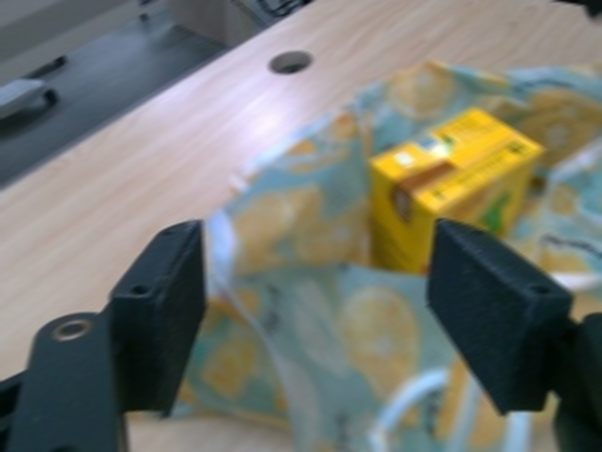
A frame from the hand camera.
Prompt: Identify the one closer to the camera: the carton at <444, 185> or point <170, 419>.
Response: The carton at <444, 185> is closest.

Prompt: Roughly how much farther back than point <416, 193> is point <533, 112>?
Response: 7.8 centimetres behind.

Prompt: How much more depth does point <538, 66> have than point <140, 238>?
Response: Around 7.8 centimetres, I think.

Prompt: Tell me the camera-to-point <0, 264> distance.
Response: It's roughly 32.1 centimetres from the lens.

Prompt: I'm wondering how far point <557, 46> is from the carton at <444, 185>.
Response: I get 34.8 centimetres.

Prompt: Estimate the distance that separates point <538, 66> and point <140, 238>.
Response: Around 39.7 centimetres, point to point.

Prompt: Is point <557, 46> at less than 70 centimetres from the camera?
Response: Yes

